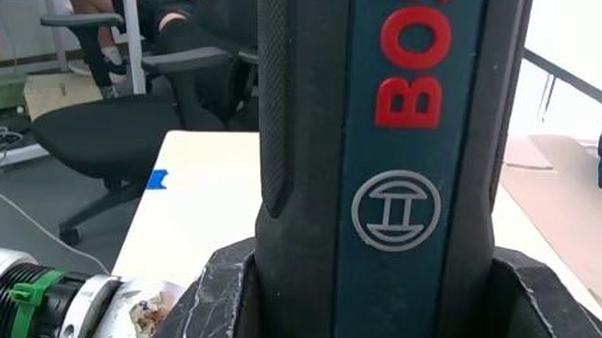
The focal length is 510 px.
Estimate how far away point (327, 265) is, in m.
0.069
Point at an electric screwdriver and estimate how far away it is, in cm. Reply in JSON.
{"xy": [388, 66], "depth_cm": 6.0}
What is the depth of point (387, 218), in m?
0.065
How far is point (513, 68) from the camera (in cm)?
6.3
